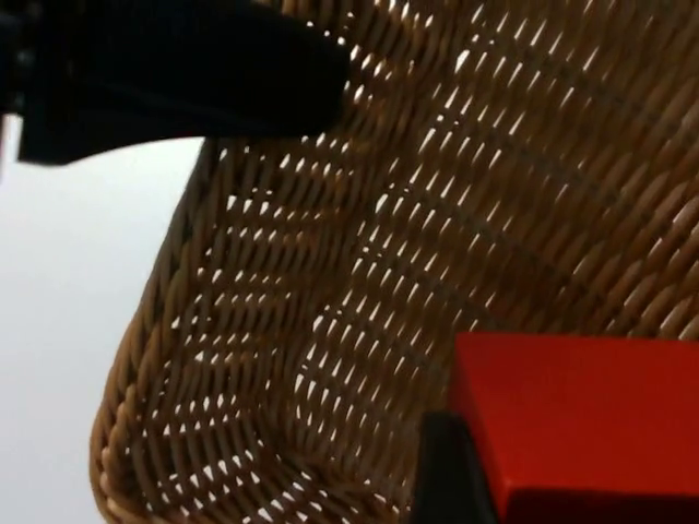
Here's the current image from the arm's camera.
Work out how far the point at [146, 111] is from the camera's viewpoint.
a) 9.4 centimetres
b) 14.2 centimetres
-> b) 14.2 centimetres
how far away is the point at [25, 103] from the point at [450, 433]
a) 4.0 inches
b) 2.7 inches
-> a) 4.0 inches
